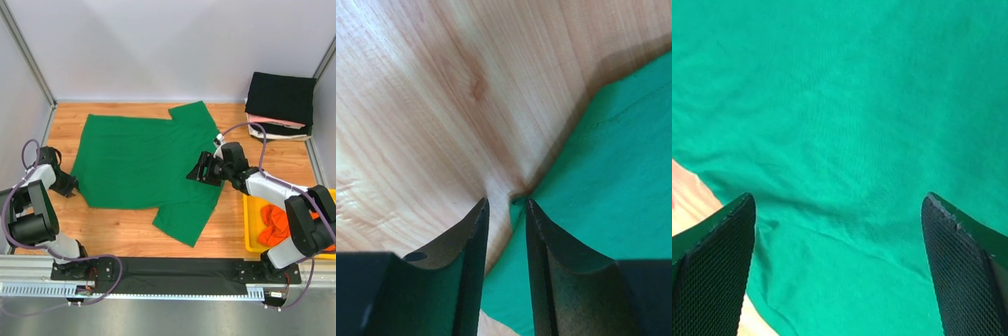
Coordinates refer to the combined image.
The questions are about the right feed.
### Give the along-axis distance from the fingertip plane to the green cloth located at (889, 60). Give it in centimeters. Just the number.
8.6

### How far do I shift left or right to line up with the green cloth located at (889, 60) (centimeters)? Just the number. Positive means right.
2.5

